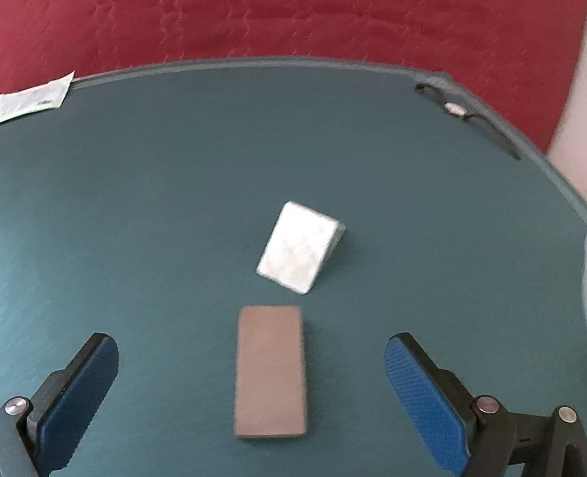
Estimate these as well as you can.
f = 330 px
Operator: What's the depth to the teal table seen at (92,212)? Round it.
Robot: 0.19 meters
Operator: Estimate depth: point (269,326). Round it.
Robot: 0.14 meters
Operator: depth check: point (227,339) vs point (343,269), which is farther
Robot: point (343,269)
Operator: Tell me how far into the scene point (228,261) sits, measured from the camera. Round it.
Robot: 0.18 meters
